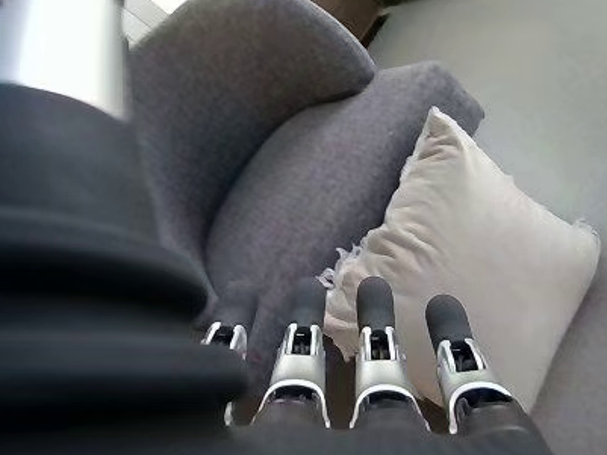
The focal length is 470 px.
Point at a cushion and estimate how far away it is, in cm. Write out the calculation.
Location: (460, 235)
Endpoints: (381, 226), (559, 341)
Size in pixels = sqrt((559 - 381)**2 + (341 - 226)**2) = 212 px
Physical size ~ 33.5 cm
Distance from the camera = focal length * physical size / size in pixels = 470 * 33.5 / 212 = 74.3 cm
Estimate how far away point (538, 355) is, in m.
0.73
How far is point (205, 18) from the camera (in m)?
1.13
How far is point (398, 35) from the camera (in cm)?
209.0
